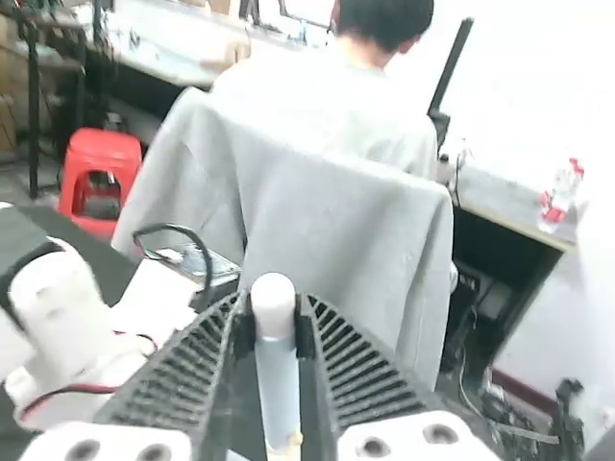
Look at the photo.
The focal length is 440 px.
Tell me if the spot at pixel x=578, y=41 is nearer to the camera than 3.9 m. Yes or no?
yes

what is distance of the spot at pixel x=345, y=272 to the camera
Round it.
0.7 m

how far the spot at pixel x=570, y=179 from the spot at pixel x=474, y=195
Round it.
0.3 m

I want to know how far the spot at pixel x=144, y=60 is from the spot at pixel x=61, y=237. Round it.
1.7 m

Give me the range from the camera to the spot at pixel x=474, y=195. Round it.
1.6 m

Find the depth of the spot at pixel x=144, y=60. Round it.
2.1 m

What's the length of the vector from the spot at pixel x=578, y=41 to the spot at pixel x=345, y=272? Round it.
1.7 m

